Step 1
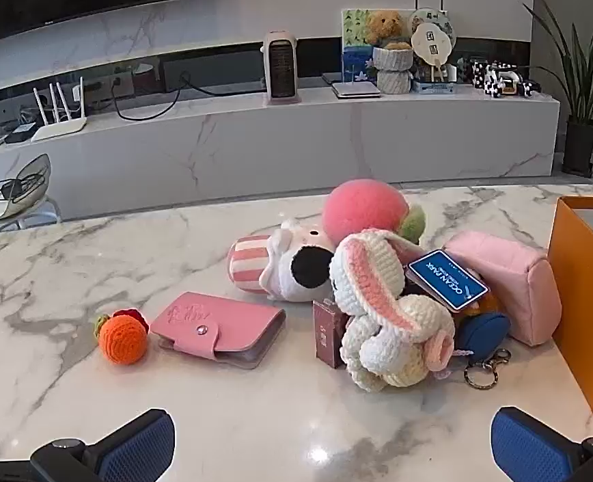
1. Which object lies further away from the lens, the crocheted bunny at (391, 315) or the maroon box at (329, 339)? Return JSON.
{"answer": "maroon box"}
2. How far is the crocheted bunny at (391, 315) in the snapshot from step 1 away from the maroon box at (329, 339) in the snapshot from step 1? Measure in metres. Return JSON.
{"answer_m": 0.09}
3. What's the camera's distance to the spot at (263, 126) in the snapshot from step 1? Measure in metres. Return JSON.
{"answer_m": 1.62}
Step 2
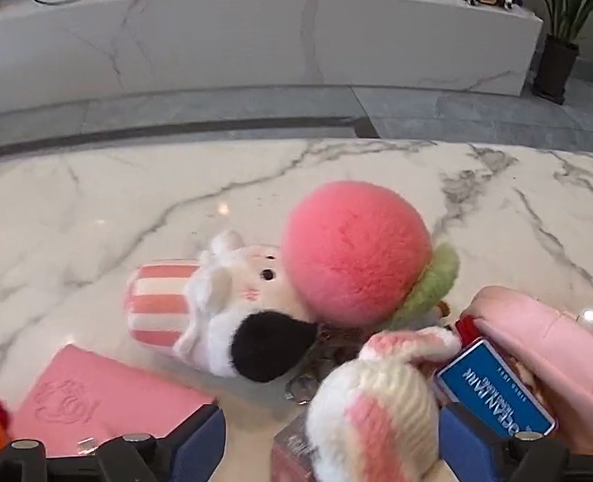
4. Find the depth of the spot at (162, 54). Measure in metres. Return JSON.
{"answer_m": 1.34}
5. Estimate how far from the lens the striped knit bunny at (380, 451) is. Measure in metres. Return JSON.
{"answer_m": 0.15}
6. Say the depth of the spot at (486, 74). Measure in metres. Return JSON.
{"answer_m": 1.54}
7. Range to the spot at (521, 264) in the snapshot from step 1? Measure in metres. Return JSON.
{"answer_m": 0.36}
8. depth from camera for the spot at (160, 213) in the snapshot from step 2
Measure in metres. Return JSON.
{"answer_m": 0.40}
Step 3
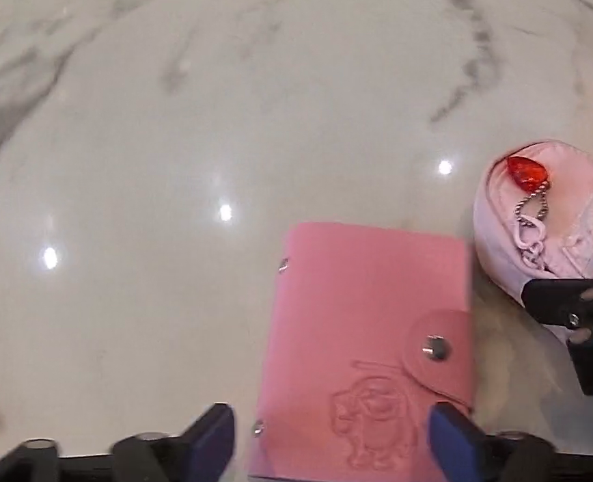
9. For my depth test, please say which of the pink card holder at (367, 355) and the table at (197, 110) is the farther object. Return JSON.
{"answer": "table"}
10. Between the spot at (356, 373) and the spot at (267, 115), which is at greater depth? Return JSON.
{"answer": "spot at (267, 115)"}
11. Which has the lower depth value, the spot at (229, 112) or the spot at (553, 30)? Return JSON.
{"answer": "spot at (229, 112)"}
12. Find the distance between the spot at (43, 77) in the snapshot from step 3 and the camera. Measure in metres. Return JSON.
{"answer_m": 0.29}
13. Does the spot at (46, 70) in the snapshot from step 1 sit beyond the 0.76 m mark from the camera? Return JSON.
{"answer": true}
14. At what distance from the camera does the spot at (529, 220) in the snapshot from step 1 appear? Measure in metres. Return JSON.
{"answer_m": 0.61}
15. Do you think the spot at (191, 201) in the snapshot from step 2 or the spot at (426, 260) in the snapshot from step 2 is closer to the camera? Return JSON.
{"answer": "spot at (426, 260) in the snapshot from step 2"}
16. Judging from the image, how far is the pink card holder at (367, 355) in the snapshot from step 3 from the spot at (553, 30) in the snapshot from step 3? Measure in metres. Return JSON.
{"answer_m": 0.33}
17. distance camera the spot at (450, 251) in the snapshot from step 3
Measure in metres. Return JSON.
{"answer_m": 0.20}
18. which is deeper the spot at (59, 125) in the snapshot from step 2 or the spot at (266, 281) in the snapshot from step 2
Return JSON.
{"answer": "spot at (59, 125) in the snapshot from step 2"}
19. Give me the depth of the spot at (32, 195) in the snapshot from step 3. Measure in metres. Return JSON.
{"answer_m": 0.24}
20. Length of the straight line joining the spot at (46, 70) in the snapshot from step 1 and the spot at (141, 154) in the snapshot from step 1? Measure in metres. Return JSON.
{"answer_m": 0.57}
